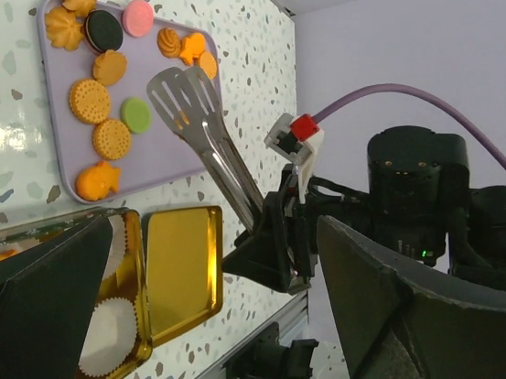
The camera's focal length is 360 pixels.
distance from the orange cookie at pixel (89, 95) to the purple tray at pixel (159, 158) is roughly 14 centimetres
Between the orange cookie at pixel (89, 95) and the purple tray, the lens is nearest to the orange cookie.
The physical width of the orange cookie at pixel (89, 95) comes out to 5 centimetres.
